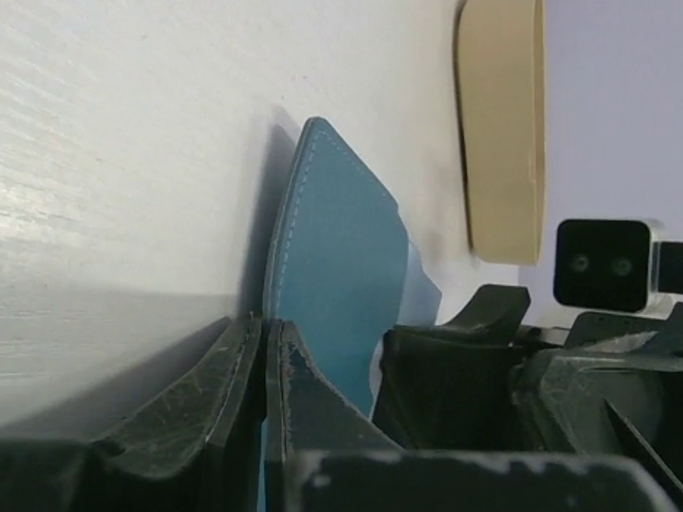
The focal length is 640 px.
Query: What's the camera's distance to the spot at pixel (529,164)?
a: 40.0 cm b: 77.0 cm
Result: a
Query: Estimate the extra distance from the camera to the spot at pixel (498,270) compared with the spot at pixel (413,45).
a: 19.5 cm b: 31.2 cm
Result: b
Query: When you look at this photo, can you tell me which of the two, the spot at pixel (136,213) or the spot at pixel (361,121), is positioned farther away from the camera that took it?
a: the spot at pixel (361,121) b: the spot at pixel (136,213)
Result: a
Query: Assess if the spot at pixel (273,31) is at a larger distance from the camera than the spot at pixel (130,362).
a: Yes b: No
Result: a
Query: Please estimate how far the spot at pixel (361,121) lies from the spot at pixel (130,362).
a: 10.0 cm b: 14.1 cm
Result: b
Query: What's the as-the-crow-flies distance from the spot at pixel (529,164) to the spot at pixel (498,270)?
a: 15.6 cm b: 22.2 cm c: 11.0 cm
Result: b
